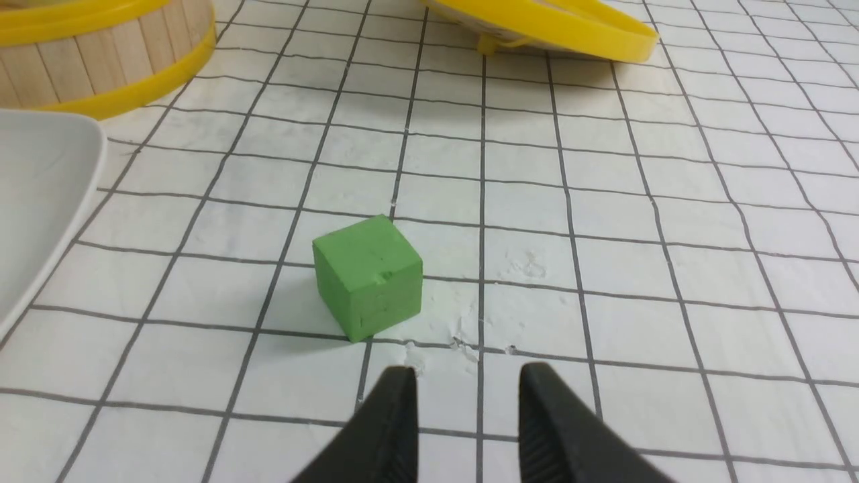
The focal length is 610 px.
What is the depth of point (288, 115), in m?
0.384
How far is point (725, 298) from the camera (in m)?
0.299
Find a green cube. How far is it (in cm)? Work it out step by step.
Position in the image: (368, 275)
Edges: (345, 226), (394, 325)
Size in the image = sqrt((394 - 345)**2 + (325 - 226)**2) = 110 px
Actual size ~ 4.8 cm
Distance = focal length * actual size / size in the image = 610 * 4.8 / 110 = 26.6 cm
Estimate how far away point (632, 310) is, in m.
0.288
